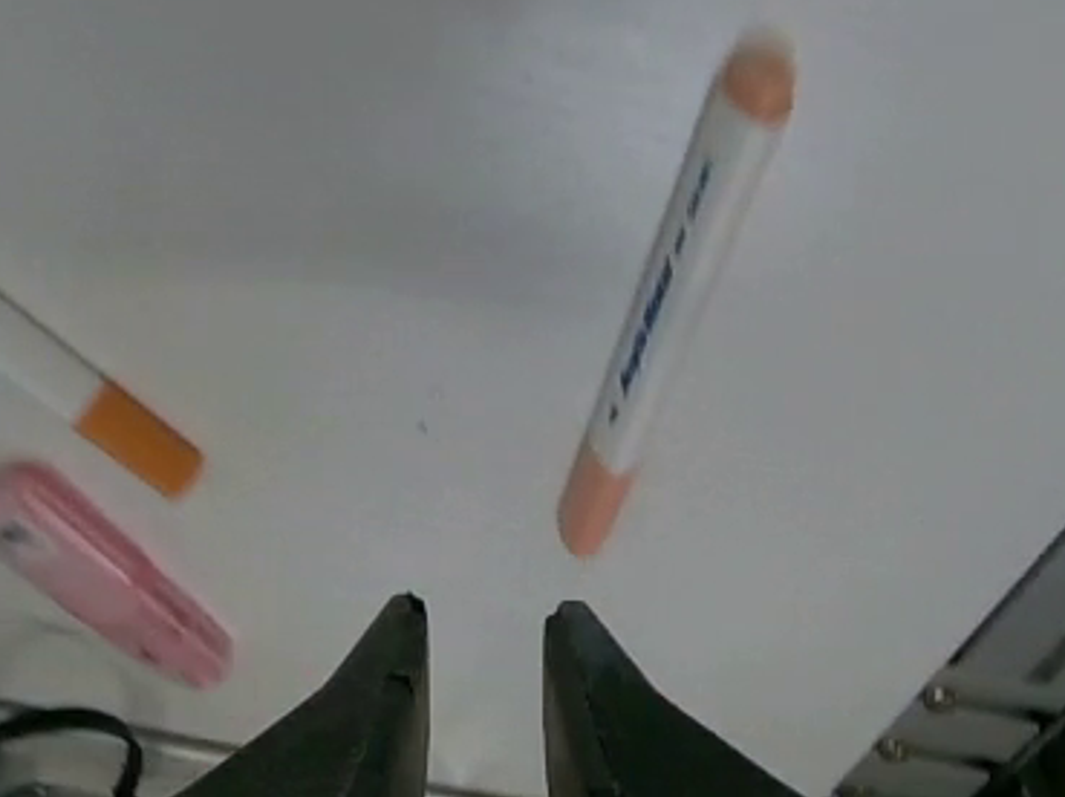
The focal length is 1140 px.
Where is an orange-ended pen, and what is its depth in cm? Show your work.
Position in the image: (671, 295)
Edges: (639, 279), (705, 308)
Size in the image = sqrt((705 - 639)**2 + (308 - 279)**2) = 72 px
Physical size ~ 1.5 cm
Distance from the camera = focal length * physical size / size in the image = 1140 * 1.5 / 72 = 23.8 cm
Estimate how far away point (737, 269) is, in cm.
22.2
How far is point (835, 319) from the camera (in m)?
0.23
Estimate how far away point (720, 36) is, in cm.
19.0
